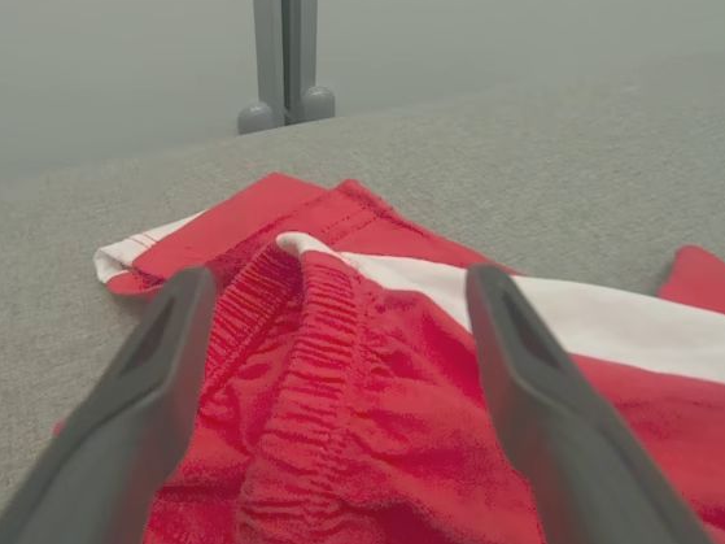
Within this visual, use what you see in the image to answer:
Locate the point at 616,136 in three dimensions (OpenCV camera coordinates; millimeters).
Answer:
(147, -78, 369)

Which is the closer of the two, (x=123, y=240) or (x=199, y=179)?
(x=123, y=240)

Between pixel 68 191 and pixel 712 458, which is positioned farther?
pixel 68 191

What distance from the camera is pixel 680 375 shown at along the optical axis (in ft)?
0.593

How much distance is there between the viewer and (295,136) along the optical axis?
0.367 m

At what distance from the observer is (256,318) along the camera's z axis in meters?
0.178

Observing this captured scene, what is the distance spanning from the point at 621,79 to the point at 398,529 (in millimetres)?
417

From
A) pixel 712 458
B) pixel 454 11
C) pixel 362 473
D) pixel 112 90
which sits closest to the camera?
pixel 362 473

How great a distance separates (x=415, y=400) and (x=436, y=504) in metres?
0.021

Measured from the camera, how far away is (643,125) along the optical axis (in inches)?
15.08

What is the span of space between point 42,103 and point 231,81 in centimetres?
17.3

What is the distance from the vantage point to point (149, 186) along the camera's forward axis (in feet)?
1.044

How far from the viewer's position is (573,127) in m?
0.379

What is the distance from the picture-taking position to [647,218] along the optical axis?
29.9 cm

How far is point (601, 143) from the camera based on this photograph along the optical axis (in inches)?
14.16

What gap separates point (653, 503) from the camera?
0.066m

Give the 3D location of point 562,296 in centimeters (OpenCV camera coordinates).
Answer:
(6.0, 0.7, 19.6)

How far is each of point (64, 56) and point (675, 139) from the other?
476 mm

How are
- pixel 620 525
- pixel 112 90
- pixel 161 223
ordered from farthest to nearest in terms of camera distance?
pixel 112 90
pixel 161 223
pixel 620 525

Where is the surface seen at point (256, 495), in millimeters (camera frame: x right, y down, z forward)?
(-20, 42, 123)

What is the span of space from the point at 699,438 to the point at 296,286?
115 millimetres

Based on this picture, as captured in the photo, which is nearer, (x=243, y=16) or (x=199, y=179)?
(x=199, y=179)

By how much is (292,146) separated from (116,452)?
300 mm
